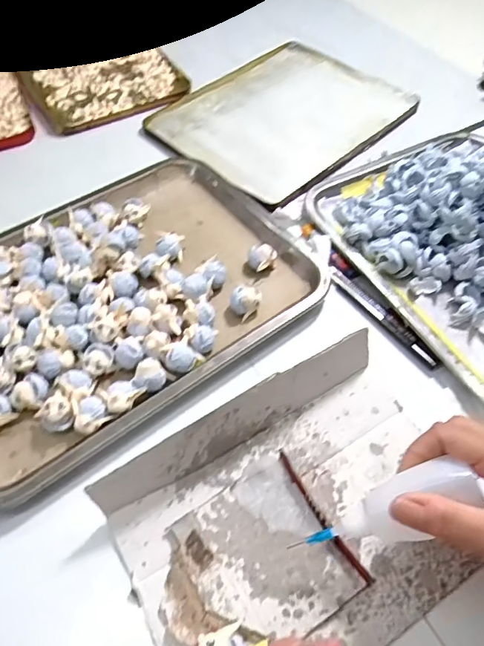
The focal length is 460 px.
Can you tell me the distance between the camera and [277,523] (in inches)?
12.34

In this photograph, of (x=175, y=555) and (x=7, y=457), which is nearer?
(x=175, y=555)

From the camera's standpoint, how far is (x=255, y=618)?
0.925 ft

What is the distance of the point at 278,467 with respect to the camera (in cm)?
33.2

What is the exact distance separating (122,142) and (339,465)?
45.0 cm

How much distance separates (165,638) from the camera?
278 millimetres

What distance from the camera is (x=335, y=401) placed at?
36.5 cm

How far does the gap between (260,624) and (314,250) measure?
0.307 m

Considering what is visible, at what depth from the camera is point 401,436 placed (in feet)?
1.151

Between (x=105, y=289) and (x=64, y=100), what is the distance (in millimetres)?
345

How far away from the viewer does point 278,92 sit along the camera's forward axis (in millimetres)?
614

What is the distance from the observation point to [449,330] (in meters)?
0.405

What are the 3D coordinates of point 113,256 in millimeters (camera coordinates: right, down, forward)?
(-117, -60, 416)

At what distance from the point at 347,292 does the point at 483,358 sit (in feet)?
0.418

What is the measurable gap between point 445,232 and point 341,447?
220 millimetres

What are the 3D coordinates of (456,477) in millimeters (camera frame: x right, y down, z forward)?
(124, 89, 264)

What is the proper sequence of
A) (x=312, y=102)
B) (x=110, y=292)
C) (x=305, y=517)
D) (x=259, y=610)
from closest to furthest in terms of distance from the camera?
(x=259, y=610) < (x=305, y=517) < (x=110, y=292) < (x=312, y=102)

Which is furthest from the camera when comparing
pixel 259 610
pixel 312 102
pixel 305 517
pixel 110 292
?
pixel 312 102

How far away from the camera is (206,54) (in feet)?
2.155

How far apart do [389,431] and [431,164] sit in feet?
0.943

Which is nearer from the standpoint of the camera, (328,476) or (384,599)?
(384,599)

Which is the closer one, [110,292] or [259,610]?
[259,610]

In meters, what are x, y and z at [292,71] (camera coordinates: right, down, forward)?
(0.071, -0.351, 0.639)
